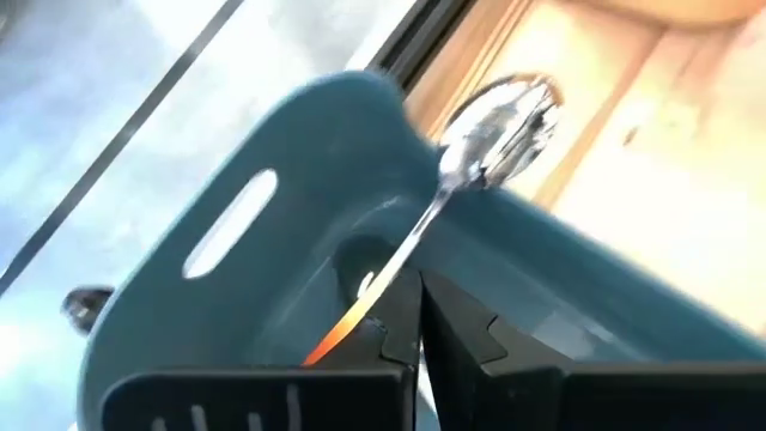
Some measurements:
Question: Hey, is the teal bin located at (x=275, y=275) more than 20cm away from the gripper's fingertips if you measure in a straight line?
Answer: no

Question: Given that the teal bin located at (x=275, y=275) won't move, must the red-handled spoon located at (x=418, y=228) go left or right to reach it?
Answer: left

